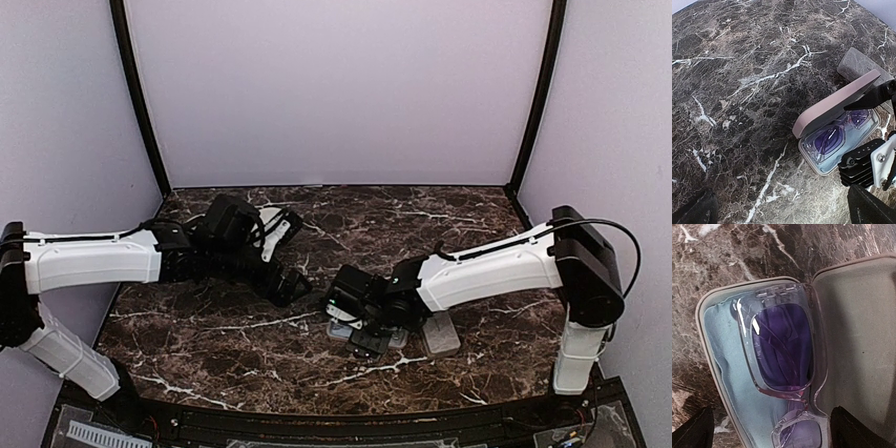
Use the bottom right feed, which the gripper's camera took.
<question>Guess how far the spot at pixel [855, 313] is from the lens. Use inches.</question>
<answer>In camera coordinates, the spot at pixel [855, 313] has a depth of 3.3in.</answer>
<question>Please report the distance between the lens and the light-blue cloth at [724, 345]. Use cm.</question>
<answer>The light-blue cloth at [724, 345] lies at roughly 9.0cm from the camera.</answer>
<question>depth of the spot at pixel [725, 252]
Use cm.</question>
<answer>Along the camera's viewing axis, the spot at pixel [725, 252] is 8.7cm out.</answer>
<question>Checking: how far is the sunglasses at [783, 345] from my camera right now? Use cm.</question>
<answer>The estimated depth of the sunglasses at [783, 345] from the camera is 8.8cm.</answer>
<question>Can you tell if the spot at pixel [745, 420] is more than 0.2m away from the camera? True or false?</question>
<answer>false</answer>
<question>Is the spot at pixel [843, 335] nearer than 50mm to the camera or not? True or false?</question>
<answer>false</answer>
